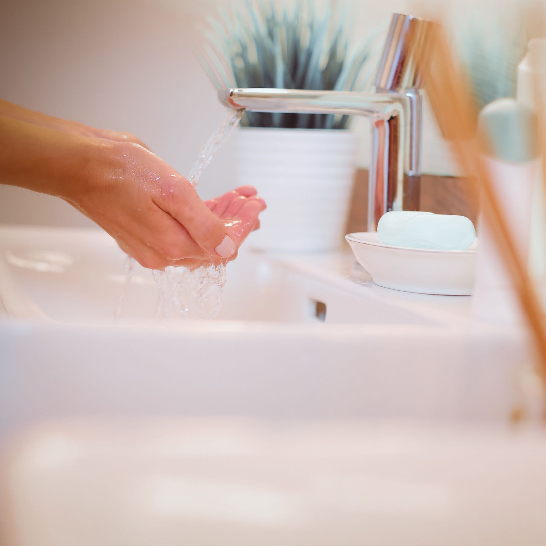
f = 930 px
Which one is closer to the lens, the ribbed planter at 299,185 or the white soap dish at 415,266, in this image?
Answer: white soap dish
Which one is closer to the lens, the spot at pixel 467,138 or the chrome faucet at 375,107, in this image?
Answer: spot at pixel 467,138
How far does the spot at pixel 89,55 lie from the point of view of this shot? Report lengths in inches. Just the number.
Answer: 49.4
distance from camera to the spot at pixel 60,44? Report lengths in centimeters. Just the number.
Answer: 124.2
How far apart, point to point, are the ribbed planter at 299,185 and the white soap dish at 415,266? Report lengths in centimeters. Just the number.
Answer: 28.0
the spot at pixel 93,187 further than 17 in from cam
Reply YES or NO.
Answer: YES.
